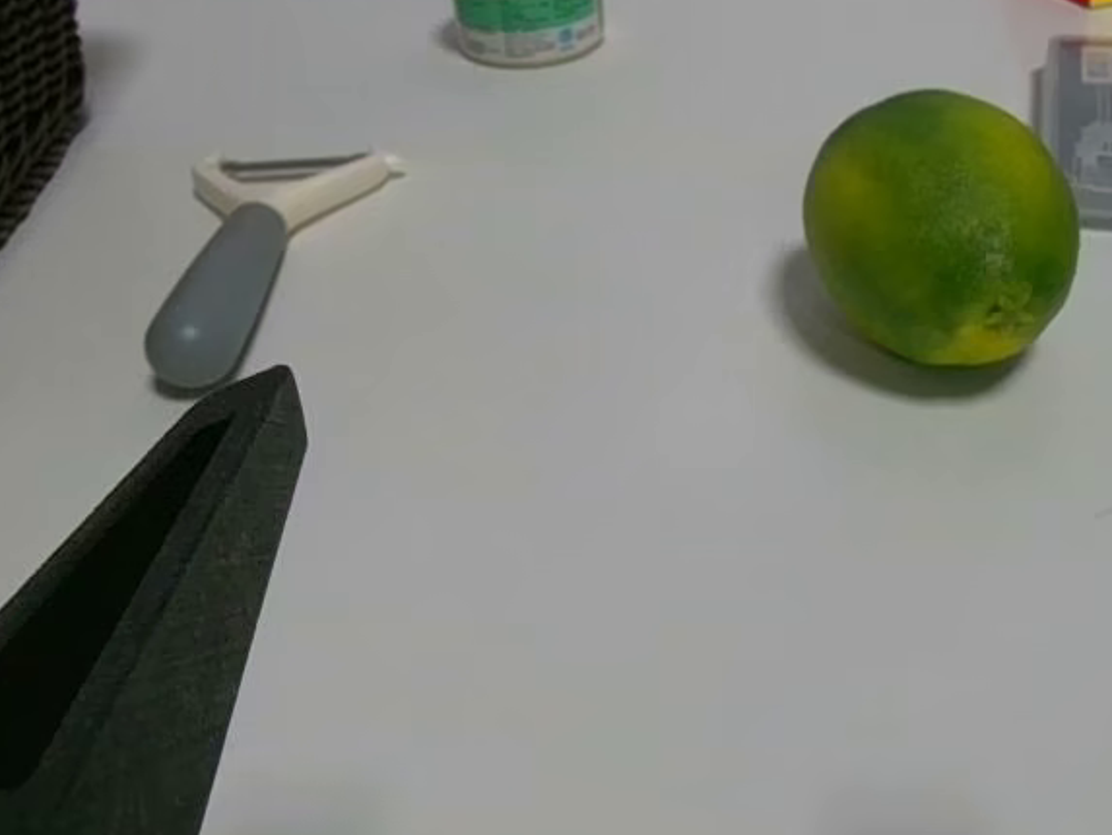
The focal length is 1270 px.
The green fruit: how wide?
A. 3.3cm B. 6.7cm
B.
The green fruit — depth?
A. 45.6cm B. 107.9cm C. 70.1cm D. 29.6cm
D.
